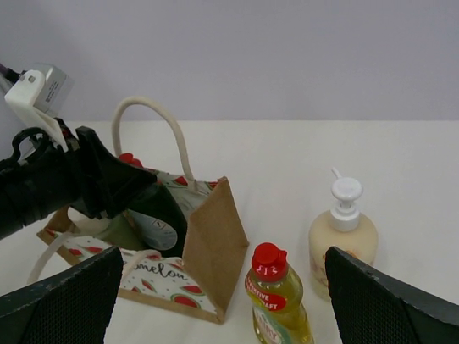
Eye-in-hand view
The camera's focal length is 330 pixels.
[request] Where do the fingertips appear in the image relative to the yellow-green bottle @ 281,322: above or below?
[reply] Above
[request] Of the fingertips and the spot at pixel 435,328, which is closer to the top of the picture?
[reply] The fingertips
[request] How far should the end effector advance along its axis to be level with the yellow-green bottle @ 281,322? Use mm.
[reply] About 34 mm
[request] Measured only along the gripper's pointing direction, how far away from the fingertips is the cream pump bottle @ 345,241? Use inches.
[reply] About 4.7 in
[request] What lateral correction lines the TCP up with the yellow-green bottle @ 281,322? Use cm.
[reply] 5.1 cm to the right
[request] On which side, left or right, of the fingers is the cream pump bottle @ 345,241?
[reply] Right
